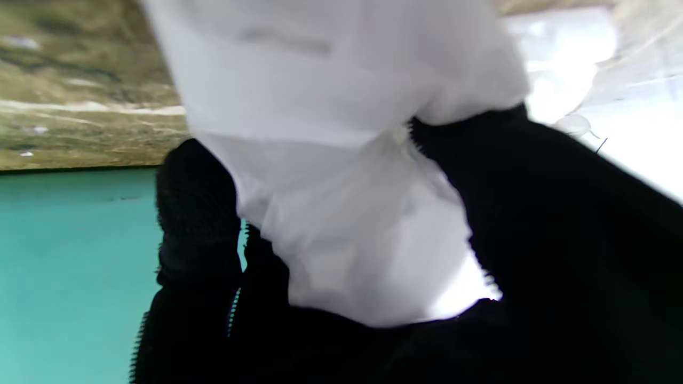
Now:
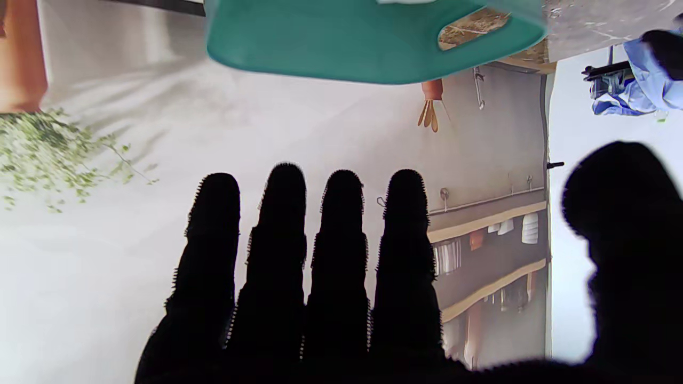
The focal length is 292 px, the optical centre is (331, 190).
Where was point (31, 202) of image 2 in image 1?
out of view
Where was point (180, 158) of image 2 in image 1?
out of view
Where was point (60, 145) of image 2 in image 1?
out of view
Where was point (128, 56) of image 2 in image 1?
out of view
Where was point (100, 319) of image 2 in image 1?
out of view
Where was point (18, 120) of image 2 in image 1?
out of view
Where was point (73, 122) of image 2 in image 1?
out of view
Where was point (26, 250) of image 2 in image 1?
out of view
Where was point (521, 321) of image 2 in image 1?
out of view
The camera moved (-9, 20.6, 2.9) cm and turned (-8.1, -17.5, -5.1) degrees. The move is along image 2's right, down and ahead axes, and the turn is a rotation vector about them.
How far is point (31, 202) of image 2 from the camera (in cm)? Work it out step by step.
In image 1: out of view, so can't triangulate
Depth: about 36.9 cm
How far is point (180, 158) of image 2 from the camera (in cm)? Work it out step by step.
In image 1: out of view, so can't triangulate
Depth: about 45.8 cm
